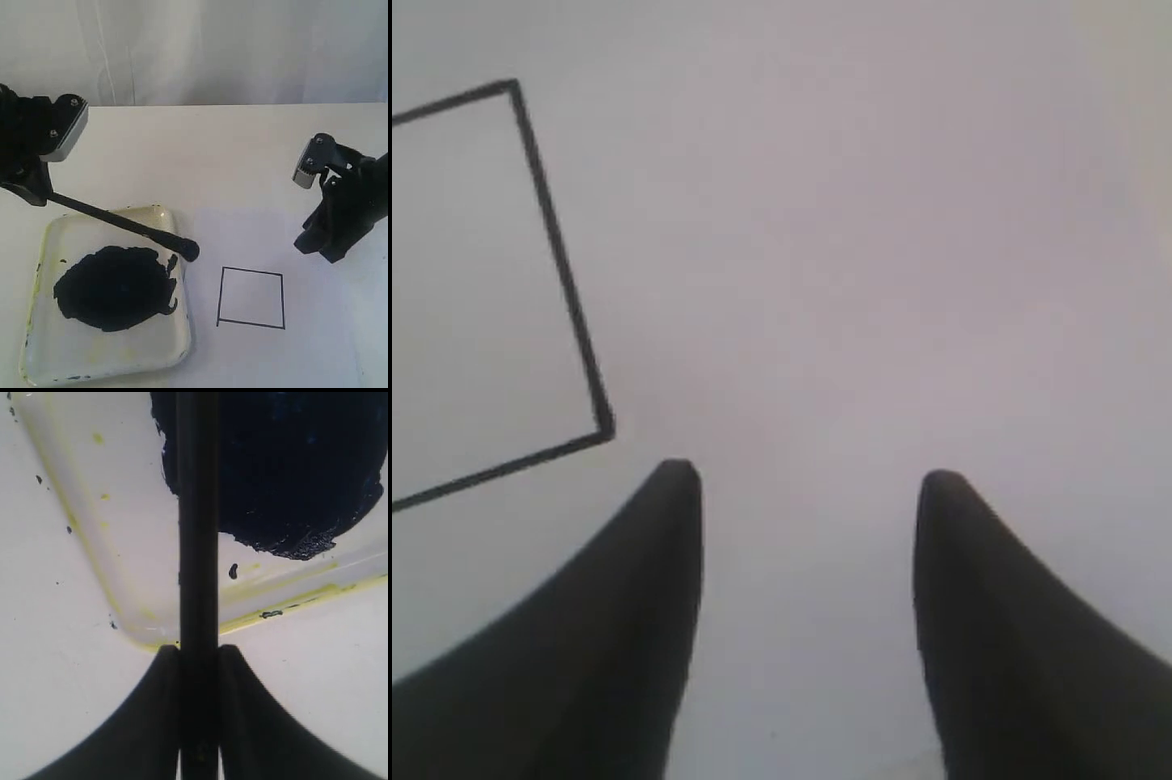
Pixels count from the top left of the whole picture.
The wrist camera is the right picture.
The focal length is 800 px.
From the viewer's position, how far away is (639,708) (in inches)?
3.44

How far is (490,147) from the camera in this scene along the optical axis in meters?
0.186

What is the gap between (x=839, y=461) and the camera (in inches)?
6.64

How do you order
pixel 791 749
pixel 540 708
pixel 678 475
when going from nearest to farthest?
pixel 540 708, pixel 678 475, pixel 791 749

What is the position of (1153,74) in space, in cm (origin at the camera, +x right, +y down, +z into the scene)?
(8.4, -7.1, 17.6)

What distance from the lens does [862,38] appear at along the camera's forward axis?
18.3 centimetres

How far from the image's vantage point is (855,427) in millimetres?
170

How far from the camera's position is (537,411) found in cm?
17.6

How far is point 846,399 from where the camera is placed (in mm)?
171

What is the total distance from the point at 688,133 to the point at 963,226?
0.066 meters

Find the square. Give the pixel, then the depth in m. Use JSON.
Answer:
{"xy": [427, 309], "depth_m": 0.180}

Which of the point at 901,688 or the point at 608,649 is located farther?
the point at 901,688

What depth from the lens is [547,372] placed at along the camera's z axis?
177mm

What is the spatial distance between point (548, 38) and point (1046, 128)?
4.61 inches

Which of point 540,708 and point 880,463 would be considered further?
point 880,463

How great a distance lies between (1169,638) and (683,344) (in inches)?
4.53

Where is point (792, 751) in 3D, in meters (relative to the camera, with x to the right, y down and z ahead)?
(0.002, 0.070, 0.160)
